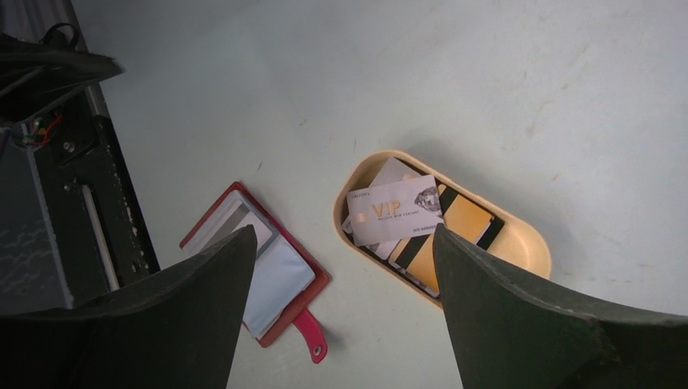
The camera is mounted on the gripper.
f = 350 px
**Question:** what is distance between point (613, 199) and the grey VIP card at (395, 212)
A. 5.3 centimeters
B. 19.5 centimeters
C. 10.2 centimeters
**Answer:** B.

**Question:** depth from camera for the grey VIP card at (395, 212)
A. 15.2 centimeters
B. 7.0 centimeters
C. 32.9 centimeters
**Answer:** C.

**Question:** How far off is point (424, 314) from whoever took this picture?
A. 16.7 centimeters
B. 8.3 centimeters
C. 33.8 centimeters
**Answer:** C.

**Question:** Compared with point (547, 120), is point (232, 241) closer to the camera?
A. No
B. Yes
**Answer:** B.

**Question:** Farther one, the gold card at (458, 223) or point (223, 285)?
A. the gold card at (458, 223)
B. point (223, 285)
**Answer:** A.

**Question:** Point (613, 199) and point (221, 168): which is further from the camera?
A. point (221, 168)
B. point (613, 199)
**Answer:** A.

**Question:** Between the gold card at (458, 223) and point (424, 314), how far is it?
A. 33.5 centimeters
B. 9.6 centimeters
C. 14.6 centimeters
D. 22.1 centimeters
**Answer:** B.

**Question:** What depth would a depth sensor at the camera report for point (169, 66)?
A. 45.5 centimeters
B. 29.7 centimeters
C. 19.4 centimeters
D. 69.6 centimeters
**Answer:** A.

